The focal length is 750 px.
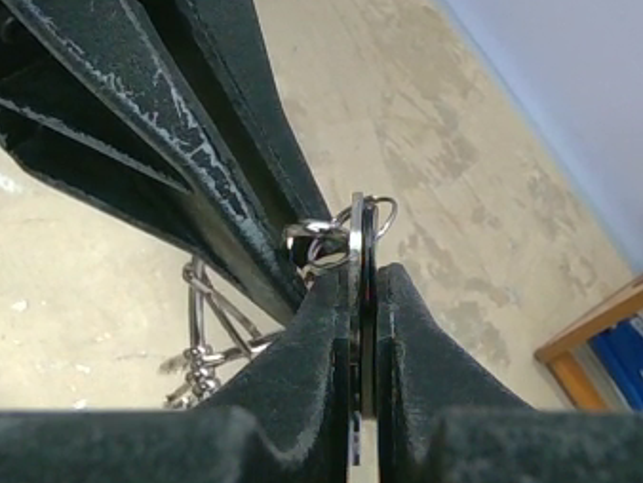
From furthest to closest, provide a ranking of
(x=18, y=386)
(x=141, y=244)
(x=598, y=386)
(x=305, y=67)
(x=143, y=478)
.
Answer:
(x=305, y=67), (x=598, y=386), (x=141, y=244), (x=18, y=386), (x=143, y=478)

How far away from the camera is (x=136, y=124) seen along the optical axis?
0.428 feet

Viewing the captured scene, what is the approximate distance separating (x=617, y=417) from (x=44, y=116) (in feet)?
0.466

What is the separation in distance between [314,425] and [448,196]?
1.880 ft

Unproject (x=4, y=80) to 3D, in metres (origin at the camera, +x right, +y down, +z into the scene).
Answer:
(-0.064, -0.033, 0.152)

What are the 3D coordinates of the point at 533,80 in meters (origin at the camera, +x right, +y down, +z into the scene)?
(0.212, -0.161, 0.727)

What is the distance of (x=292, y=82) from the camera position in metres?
0.628

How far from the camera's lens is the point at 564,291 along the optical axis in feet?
2.075

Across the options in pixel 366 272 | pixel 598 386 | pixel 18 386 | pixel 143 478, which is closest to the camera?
pixel 143 478

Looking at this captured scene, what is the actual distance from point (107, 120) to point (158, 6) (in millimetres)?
32

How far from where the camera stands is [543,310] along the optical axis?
2.011 feet

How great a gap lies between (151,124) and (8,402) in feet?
1.190

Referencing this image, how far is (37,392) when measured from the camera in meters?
0.450

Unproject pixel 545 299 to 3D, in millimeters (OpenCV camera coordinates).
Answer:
(188, 48, 620)

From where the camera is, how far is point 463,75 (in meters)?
0.712

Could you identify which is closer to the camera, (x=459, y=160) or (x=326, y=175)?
(x=326, y=175)

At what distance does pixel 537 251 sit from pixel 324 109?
0.728ft

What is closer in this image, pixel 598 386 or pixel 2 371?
pixel 2 371

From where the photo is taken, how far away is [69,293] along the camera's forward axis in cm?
48.2

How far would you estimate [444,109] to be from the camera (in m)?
0.680

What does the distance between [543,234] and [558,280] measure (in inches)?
1.73

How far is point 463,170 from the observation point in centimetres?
65.4
